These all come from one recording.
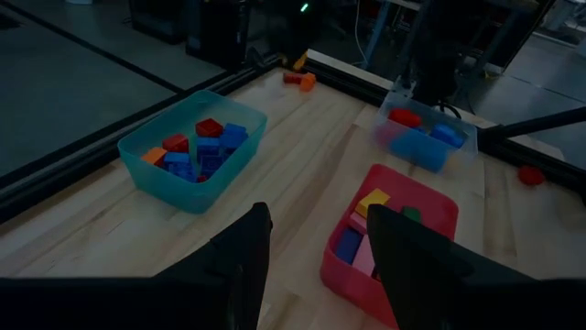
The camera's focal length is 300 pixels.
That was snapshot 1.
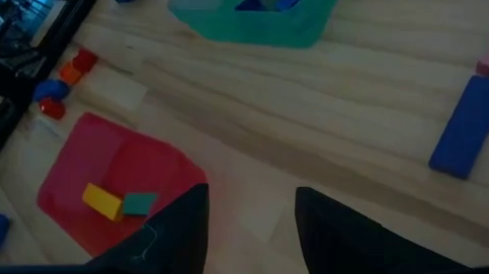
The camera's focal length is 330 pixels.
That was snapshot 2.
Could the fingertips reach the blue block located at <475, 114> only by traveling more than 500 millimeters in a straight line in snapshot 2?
No

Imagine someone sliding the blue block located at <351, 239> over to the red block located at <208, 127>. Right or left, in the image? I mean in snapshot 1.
Left

